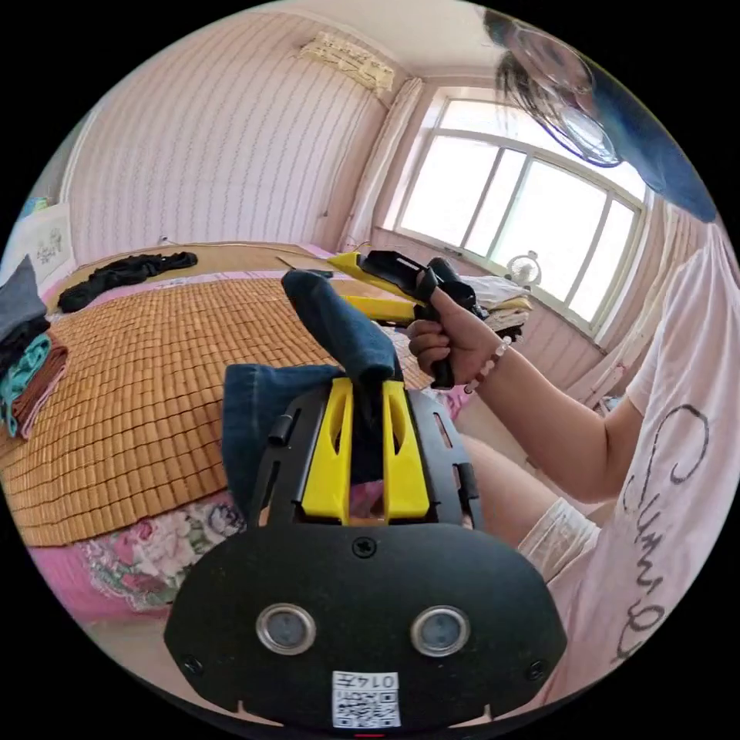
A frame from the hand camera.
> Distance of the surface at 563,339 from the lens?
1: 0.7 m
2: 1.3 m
2
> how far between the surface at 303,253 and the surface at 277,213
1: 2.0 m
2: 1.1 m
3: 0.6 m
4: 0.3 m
3
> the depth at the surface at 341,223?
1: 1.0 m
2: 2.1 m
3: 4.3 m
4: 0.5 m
2
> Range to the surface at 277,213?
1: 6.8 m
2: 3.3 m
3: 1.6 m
3
